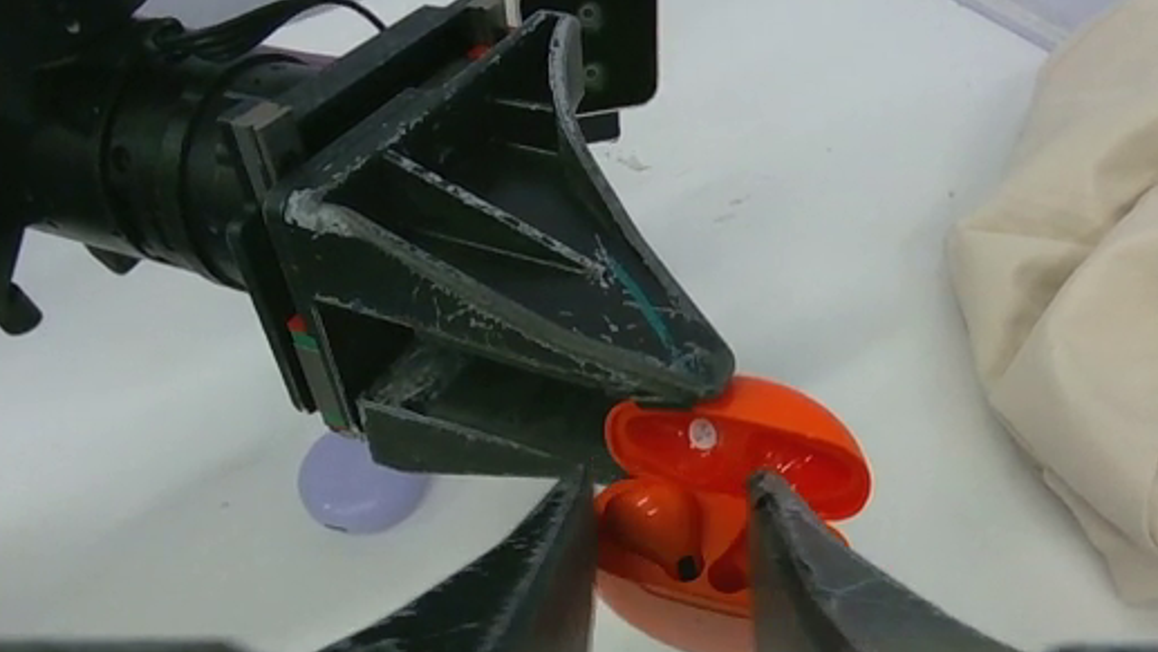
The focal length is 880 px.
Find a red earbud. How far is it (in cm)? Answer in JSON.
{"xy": [650, 518], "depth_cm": 14.6}
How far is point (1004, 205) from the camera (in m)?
0.361
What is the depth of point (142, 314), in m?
0.421
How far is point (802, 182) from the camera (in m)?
0.469
